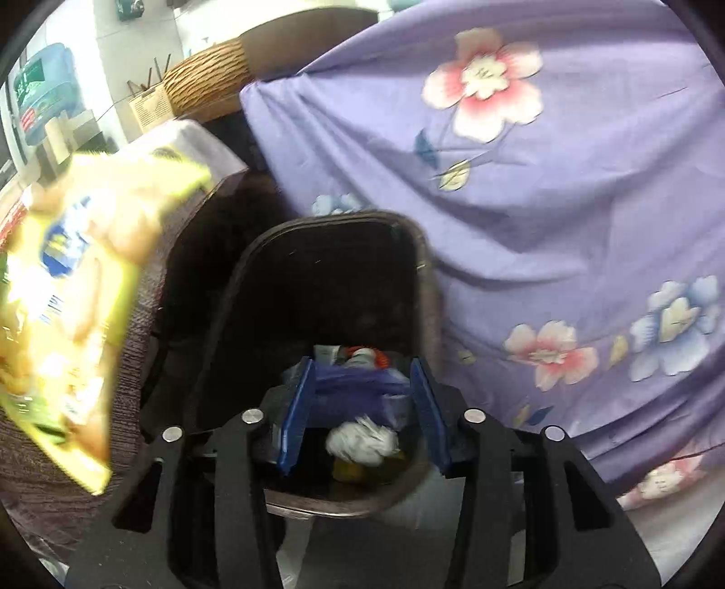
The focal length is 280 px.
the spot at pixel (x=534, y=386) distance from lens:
14.8 inches
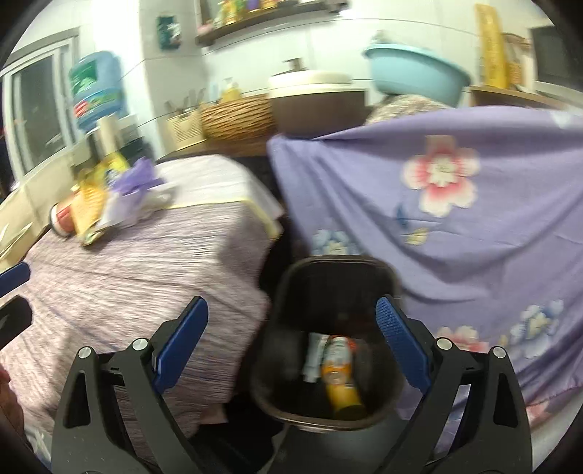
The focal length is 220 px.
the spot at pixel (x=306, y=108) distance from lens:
18.8 inches
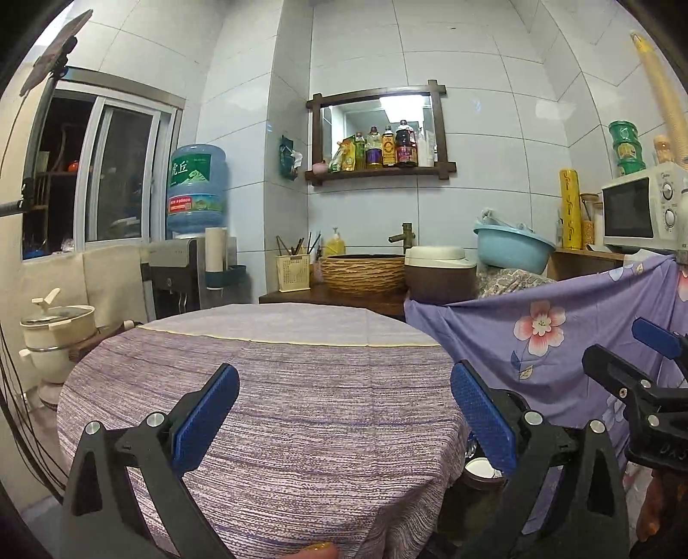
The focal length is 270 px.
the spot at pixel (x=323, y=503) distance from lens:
6.6 inches
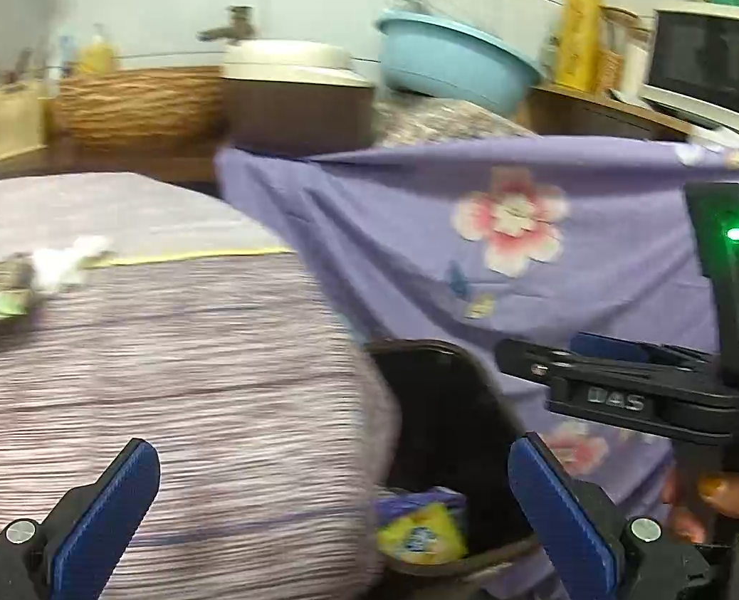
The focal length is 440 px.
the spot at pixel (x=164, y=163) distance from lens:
23.4 inches
